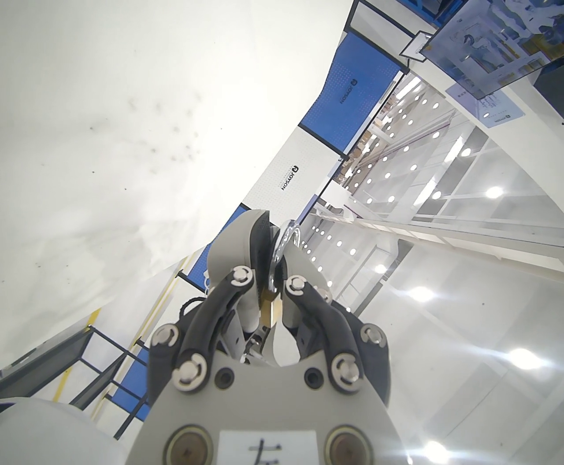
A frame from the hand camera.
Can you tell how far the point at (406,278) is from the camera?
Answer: Roughly 297.7 inches
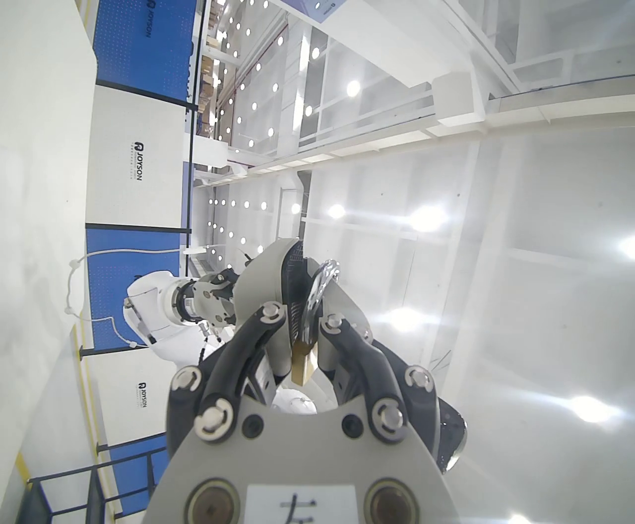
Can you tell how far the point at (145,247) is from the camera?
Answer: Roughly 105.1 inches
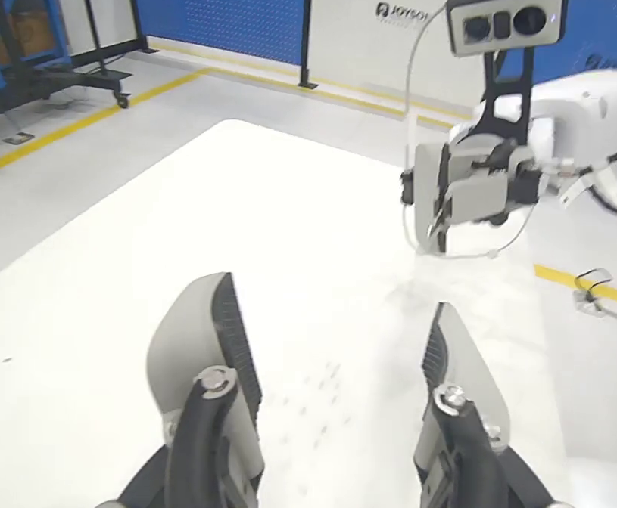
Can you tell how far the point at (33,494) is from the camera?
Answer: Roughly 9.1 inches
